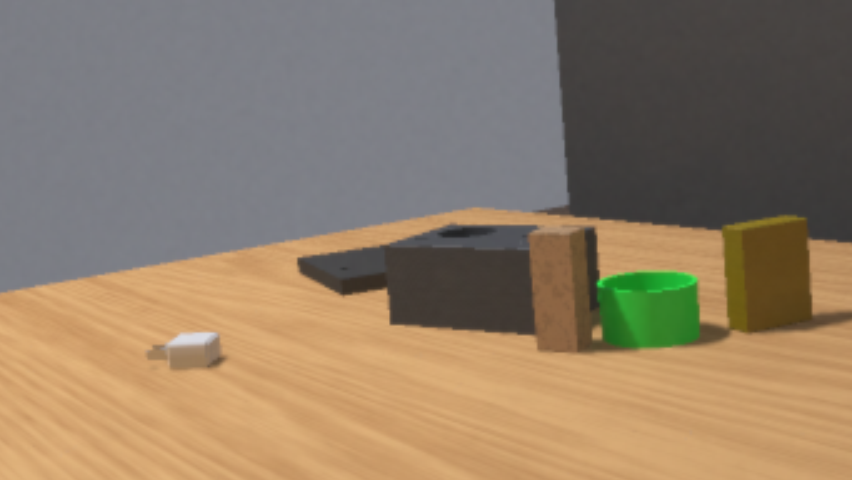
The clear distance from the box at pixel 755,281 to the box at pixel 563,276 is 9 cm.
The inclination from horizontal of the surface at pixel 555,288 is 90°.
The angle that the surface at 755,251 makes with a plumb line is 0°.
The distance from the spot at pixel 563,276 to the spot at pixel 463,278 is 10 cm.
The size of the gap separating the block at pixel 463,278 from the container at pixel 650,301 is 3 cm.
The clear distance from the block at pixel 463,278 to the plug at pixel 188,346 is 12 cm.
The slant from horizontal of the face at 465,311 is 90°.
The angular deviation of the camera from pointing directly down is 81°.
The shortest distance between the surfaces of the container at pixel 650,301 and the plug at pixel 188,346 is 25 cm.
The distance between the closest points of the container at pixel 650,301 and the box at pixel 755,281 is 2 cm.
